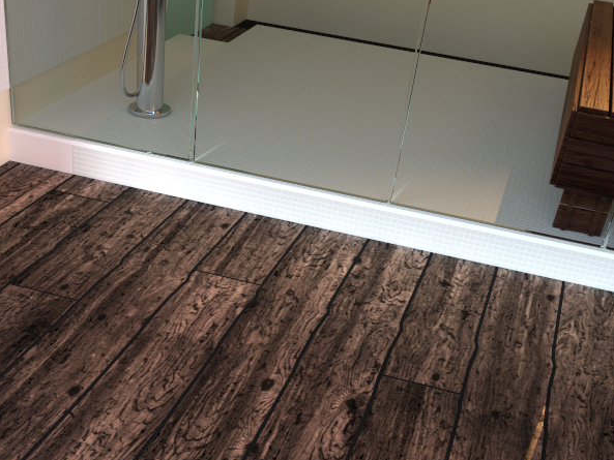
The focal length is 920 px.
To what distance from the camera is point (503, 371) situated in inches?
94.6

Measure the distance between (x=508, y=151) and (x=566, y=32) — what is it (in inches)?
15.2

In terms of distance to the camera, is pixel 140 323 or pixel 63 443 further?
pixel 140 323

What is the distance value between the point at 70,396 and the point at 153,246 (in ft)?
2.52

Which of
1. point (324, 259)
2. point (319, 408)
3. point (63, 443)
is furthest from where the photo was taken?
point (324, 259)

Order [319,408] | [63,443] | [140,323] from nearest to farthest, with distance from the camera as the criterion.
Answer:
1. [63,443]
2. [319,408]
3. [140,323]

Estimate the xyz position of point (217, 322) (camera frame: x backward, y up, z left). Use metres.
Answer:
(-2.48, -0.25, 0.24)

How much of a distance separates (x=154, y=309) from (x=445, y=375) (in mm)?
803

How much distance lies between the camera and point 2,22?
120 inches

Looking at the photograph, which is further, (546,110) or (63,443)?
(546,110)

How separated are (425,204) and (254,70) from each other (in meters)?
0.68

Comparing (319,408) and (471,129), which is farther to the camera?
(471,129)

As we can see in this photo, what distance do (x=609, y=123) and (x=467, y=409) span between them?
971 millimetres

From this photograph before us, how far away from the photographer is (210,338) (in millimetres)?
2402

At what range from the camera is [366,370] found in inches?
92.2

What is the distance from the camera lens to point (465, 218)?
9.55ft

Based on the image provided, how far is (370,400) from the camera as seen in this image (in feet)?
7.32

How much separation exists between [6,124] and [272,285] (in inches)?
47.3

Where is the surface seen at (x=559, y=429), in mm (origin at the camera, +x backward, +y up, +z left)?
(-2207, -486, -615)

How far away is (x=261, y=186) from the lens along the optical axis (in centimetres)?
303

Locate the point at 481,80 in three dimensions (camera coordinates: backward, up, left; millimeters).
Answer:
(-2689, 435, -508)

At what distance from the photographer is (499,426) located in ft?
7.20

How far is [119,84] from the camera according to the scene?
304 centimetres
